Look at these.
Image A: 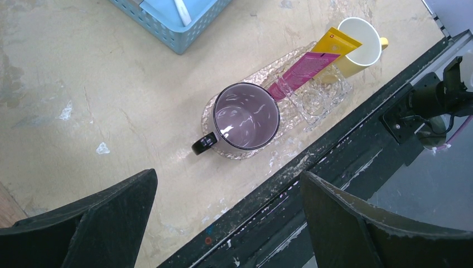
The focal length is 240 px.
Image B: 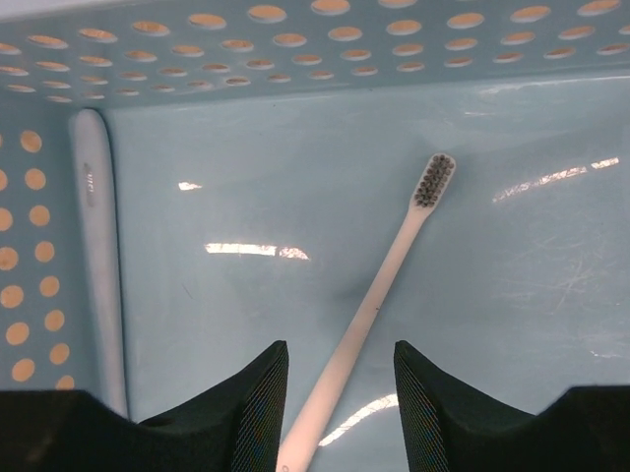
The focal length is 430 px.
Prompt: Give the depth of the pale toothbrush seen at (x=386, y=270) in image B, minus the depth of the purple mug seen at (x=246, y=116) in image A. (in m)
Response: -0.217 m

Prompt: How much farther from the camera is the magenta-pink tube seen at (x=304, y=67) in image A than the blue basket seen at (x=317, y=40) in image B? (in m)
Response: 0.188 m

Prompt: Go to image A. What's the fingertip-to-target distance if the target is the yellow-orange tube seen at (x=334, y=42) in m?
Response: 0.245 m

